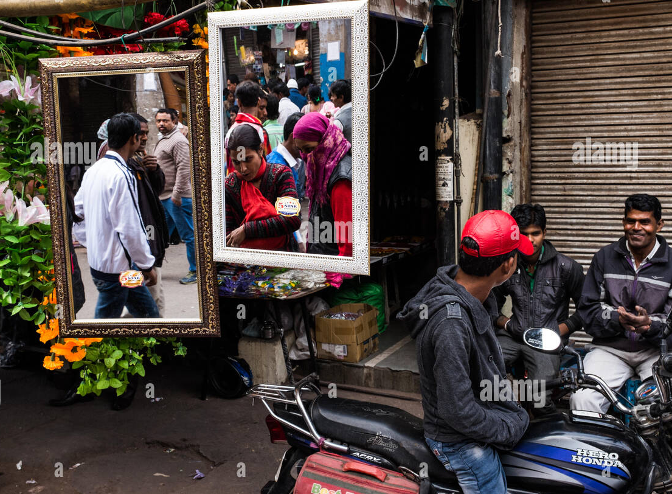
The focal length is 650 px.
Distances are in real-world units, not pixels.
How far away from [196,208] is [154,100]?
0.79 meters

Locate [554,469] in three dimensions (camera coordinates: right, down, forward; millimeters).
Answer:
(961, 979, 2842)

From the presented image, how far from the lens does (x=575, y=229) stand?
5.84 meters

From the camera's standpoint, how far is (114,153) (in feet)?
15.2

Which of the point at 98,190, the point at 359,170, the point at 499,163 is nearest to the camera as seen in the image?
the point at 359,170

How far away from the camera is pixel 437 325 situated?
2.77 m

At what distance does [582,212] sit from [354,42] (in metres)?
3.10

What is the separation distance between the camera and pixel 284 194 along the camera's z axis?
4512 mm

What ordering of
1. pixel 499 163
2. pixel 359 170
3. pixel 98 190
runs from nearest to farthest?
pixel 359 170
pixel 98 190
pixel 499 163

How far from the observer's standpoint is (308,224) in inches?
172

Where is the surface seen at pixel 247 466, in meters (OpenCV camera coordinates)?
(-0.67, 1.66, 4.89)

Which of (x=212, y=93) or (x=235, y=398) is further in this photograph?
(x=235, y=398)

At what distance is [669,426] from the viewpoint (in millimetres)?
3074

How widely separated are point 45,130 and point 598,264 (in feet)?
13.1

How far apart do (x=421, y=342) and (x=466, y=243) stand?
0.48 m

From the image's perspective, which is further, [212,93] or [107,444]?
[107,444]

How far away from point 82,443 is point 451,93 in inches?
161

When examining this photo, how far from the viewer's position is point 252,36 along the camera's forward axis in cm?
400

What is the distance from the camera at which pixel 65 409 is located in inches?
239

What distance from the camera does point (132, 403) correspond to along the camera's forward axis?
6.18 meters

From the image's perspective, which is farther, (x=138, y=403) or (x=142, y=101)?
(x=138, y=403)

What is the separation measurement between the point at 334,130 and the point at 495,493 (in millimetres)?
2337

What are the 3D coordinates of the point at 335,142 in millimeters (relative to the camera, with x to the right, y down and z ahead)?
(-4, -669, 4161)
